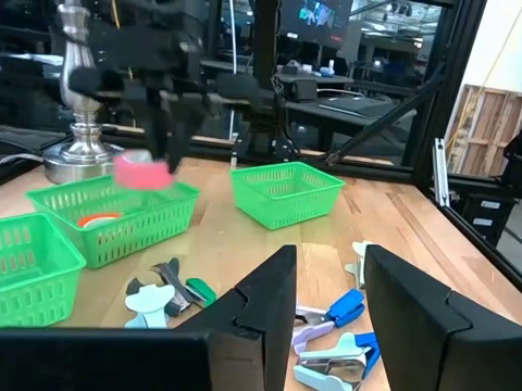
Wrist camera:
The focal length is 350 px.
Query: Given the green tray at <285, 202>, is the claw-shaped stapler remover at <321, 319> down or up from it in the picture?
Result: down
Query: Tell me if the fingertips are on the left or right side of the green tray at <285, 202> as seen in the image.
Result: right
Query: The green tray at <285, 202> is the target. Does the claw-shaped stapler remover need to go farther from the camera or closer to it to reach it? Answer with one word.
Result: farther
